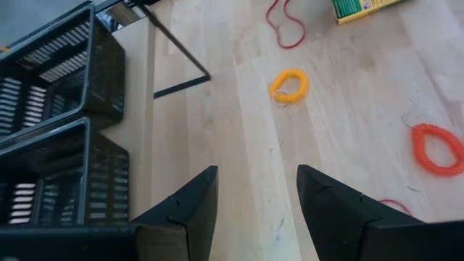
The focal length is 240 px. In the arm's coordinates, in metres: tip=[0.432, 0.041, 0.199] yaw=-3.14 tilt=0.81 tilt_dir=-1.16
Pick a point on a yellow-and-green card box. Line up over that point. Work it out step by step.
Yellow-and-green card box: at (350, 10)
Spot straight below the gripper: (307, 205)
Error right in the picture ≈ 0.091 m
Error up in the picture ≈ 0.257 m
Picture right, in the arm's axes = (cos(yaw), sin(yaw)) = (cos(-3.14), sin(-3.14)) = (-1.000, -0.002)
Picture up, in the arm's axes = (-sin(yaw), cos(yaw)) = (0.002, -1.000)
Move = error right · picture right + error up · picture up = 0.091 · (-1.000, -0.002) + 0.257 · (0.002, -1.000) = (-0.090, -0.257) m
Goal = tip + move = (0.432, 0.041) + (-0.090, -0.257) = (0.342, -0.216) m
Length of the move = √((-0.090)² + (-0.257)²) = 0.272 m
Lined up already (within 0.02 m)? 0.272 ≥ 0.02, so no
